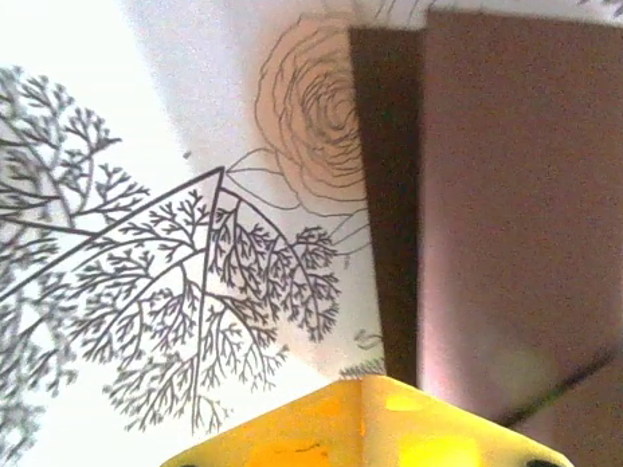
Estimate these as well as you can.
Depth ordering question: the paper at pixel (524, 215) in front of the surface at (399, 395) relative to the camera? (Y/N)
N
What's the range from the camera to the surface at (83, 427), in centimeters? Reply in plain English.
Along the camera's viewing axis, the surface at (83, 427) is 8.8 cm out.
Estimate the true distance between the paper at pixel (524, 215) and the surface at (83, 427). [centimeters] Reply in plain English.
The segment joining the paper at pixel (524, 215) and the surface at (83, 427) has a length of 9.9 cm.
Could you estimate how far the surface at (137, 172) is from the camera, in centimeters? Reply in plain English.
From the viewpoint of this photo, the surface at (137, 172) is 8.8 cm away.
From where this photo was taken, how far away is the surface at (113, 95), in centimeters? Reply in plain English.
Relative to the camera, the surface at (113, 95) sits at a depth of 8.5 cm.
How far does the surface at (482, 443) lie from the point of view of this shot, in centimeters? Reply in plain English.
The surface at (482, 443) sits 6.8 cm from the camera.
